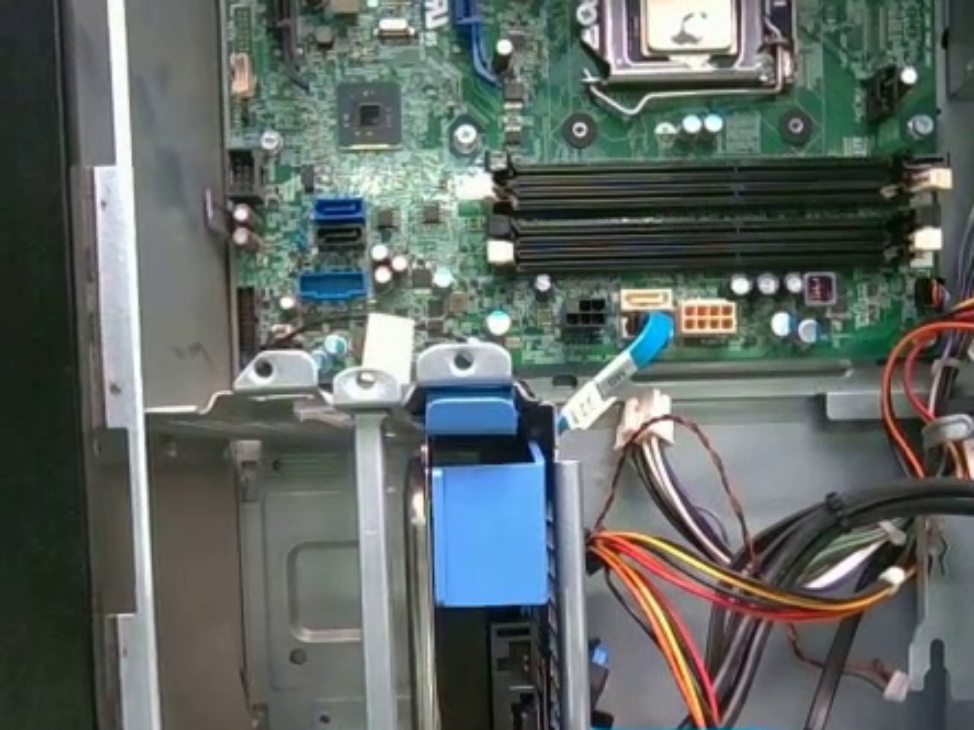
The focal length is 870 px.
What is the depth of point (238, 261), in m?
0.298
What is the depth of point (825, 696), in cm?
30.4
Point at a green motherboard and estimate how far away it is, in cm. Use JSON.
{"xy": [400, 86], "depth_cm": 29.8}
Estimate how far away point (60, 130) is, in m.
0.142
